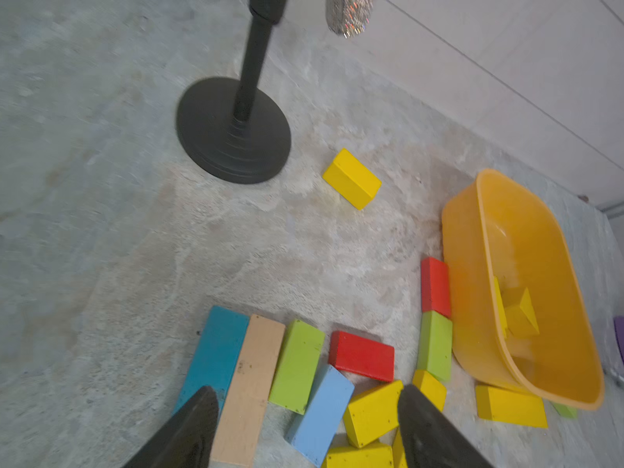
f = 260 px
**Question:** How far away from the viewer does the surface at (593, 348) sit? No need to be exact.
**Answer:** It's roughly 11 inches from the lens.

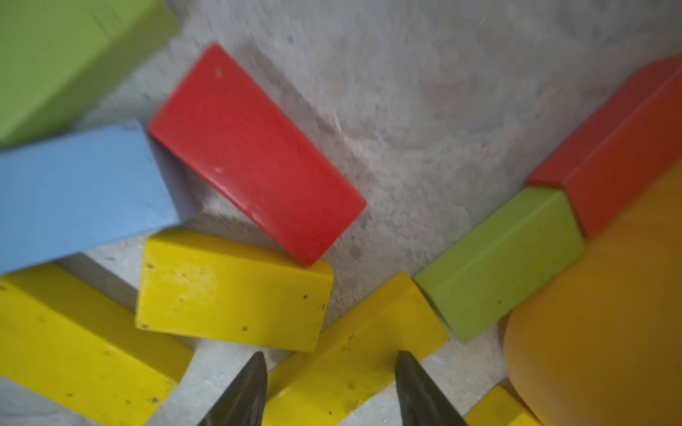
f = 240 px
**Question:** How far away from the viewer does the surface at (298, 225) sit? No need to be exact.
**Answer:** It's roughly 3 inches from the lens.

